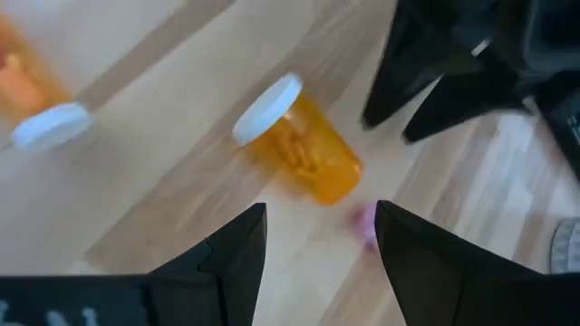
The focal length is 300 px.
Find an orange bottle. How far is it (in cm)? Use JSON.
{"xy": [299, 142], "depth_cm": 16.2}
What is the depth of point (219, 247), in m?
0.07
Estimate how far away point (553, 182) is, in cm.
35.4
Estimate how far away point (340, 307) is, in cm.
19.1
